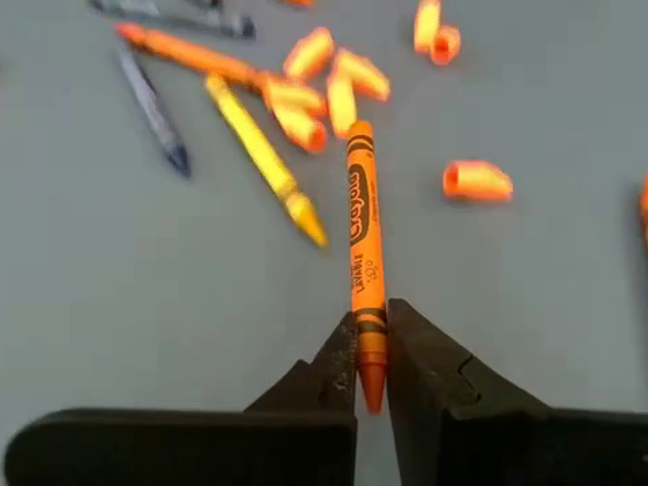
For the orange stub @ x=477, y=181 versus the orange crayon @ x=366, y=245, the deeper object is the orange stub.
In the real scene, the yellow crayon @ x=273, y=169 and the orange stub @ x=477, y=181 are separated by 7 cm, point to point.
